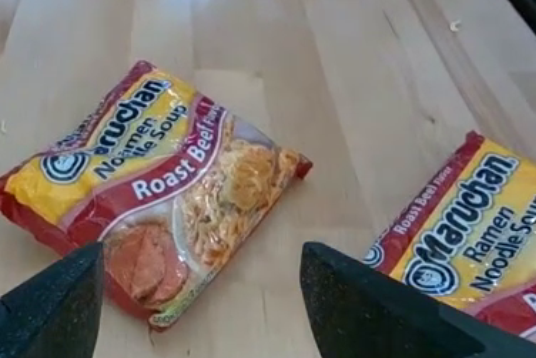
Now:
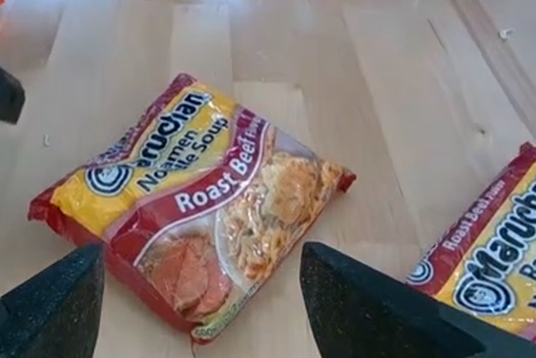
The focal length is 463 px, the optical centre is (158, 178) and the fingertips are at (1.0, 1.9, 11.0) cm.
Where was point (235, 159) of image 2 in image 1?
[193, 146]
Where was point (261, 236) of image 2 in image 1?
[219, 222]
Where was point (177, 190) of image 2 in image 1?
[134, 177]
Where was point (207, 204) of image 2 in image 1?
[164, 191]
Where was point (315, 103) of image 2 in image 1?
[274, 91]
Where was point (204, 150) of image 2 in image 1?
[162, 137]
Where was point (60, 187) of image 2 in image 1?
[15, 175]
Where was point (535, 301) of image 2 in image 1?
[476, 281]
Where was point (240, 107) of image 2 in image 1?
[199, 95]
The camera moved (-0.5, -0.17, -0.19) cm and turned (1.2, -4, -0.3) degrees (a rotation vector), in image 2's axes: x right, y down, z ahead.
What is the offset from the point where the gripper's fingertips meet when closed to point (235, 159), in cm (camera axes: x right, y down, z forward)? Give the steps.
Match in image 1: (193, 146)
Lens distortion: small
Without the rotation = (193, 146) rotated by (-1.2, 4, 0.3) degrees = (226, 156)
Parallax in x = 226 - 235 = -9 px, too small to triangulate
Estimated depth: about 24.0 cm
Right of the camera = (x - centre x) * depth / focal length = (235 - 158) * 24.0 / 463 = 4.0 cm
Down from the camera = (y - centre y) * depth / focal length = (159 - 178) * 24.0 / 463 = -1.0 cm
Offset = (right, down, depth) - fingertips = (4.0, -1.0, 24.0) - (1.0, 1.9, 11.0) = (3.0, -2.9, 13.0) cm
Is that point where the fingertips would close? no
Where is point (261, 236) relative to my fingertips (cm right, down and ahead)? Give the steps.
Match in image 1: (219, 222)
Lens distortion: small
Without the rotation = (219, 222) rotated by (-1.2, 4, 0.3) degrees = (252, 233)
Parallax in x = 252 - 261 = -9 px, too small to triangulate
Estimated depth: about 22.6 cm
Right of the camera = (x - centre x) * depth / focal length = (261 - 158) * 22.6 / 463 = 5.0 cm
Down from the camera = (y - centre y) * depth / focal length = (236 - 178) * 22.6 / 463 = 2.8 cm
Offset = (right, down, depth) - fingertips = (5.0, 2.8, 22.6) - (1.0, 1.9, 11.0) = (4.0, 0.9, 11.6) cm
Is that point where the fingertips would close? no
